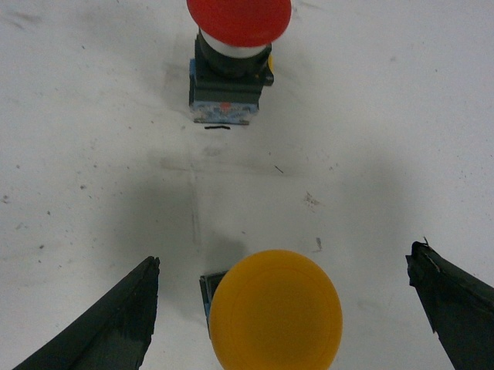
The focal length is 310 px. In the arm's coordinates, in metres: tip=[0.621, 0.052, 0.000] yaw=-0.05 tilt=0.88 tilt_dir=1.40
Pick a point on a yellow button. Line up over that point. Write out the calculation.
Yellow button: pixel (275, 311)
Spot straight below the gripper: (271, 257)
Error right in the picture: about -0.001 m
Error up in the picture: about -0.015 m
Picture right, in the arm's axes = (cos(yaw), sin(yaw)) = (cos(-0.05), sin(-0.05)) = (0.999, -0.050)
Picture up, in the arm's axes = (-sin(yaw), cos(yaw)) = (0.050, 0.999)
Move = error right * picture right + error up * picture up = -0.001 * (0.999, -0.050) + (-0.015) * (0.050, 0.999) = (-0.002, -0.015) m
Target = tip + move = (0.621, 0.052) + (-0.002, -0.015) = (0.619, 0.037) m
Length of the move = sqrt((-0.002)^2 + (-0.015)^2) = 0.015 m
Already lined up (within 0.02 m)? 0.015 < 0.02, so yes
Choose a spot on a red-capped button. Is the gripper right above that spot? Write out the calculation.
Red-capped button: pixel (235, 55)
Spot straight below the gripper: (271, 257)
Error right in the picture: about -0.015 m
Error up in the picture: about 0.081 m
Picture right, in the arm's axes = (cos(yaw), sin(yaw)) = (cos(-0.05), sin(-0.05)) = (0.999, -0.050)
Picture up, in the arm's axes = (-sin(yaw), cos(yaw)) = (0.050, 0.999)
Move = error right * picture right + error up * picture up = -0.015 * (0.999, -0.050) + 0.081 * (0.050, 0.999) = (-0.011, 0.082) m
Target = tip + move = (0.621, 0.052) + (-0.011, 0.082) = (0.610, 0.134) m
Length of the move = sqrt((-0.011)^2 + 0.082^2) = 0.083 m
Lined up (within 0.02 m)? 0.083 >= 0.02, so no
